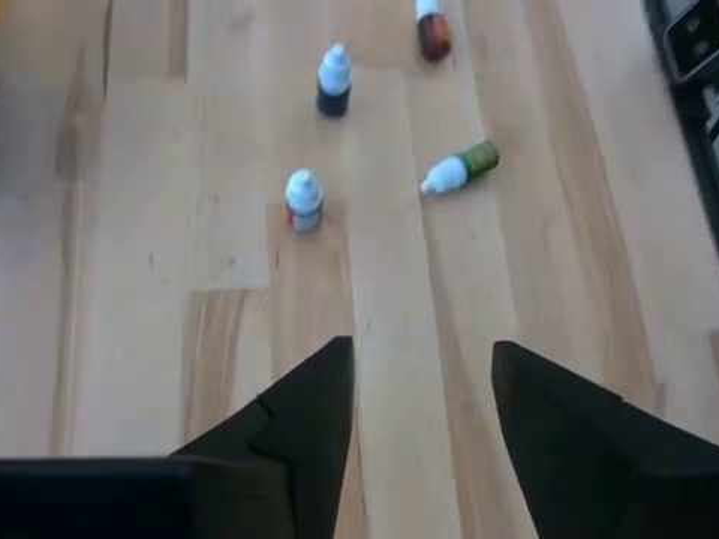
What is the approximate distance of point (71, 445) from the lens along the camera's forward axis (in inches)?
8.89

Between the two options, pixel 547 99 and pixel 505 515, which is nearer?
pixel 505 515

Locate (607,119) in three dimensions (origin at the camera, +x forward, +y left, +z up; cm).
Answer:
(31.3, -16.4, 10.0)

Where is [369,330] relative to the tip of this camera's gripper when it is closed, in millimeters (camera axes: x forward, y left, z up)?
(147, 10, -12)

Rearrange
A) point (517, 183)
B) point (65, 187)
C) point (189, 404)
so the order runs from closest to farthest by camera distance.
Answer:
point (189, 404), point (65, 187), point (517, 183)

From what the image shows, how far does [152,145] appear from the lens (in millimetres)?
273

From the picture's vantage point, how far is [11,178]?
0.849 ft

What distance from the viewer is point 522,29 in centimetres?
32.7

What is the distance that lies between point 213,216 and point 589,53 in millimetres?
274

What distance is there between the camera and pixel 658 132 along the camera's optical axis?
1.031 feet

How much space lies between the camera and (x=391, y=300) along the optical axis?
0.262 metres

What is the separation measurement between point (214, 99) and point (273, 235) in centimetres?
9.1

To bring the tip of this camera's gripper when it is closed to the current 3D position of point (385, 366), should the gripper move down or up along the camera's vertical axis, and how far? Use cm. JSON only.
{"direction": "down", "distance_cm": 3.0}

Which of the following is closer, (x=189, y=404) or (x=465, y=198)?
(x=189, y=404)

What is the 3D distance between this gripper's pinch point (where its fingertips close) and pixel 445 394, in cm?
15.2

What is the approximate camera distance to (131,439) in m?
0.229

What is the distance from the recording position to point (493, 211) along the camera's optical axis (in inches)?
11.18

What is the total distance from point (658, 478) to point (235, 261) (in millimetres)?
231

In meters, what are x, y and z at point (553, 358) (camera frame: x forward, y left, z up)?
(0.262, -0.107, -0.049)

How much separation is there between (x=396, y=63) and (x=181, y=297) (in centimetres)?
19.3

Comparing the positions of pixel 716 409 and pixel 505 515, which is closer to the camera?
pixel 505 515

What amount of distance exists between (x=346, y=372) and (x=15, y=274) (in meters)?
0.228

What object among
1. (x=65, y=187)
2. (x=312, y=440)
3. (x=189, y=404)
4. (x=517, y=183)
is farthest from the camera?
(x=517, y=183)

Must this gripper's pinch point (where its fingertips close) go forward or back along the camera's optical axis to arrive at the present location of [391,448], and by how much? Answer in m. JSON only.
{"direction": "forward", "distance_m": 0.132}

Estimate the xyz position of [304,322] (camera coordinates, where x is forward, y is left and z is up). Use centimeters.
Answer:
(25.4, 2.8, -2.8)

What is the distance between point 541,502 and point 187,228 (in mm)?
227

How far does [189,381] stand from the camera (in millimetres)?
240
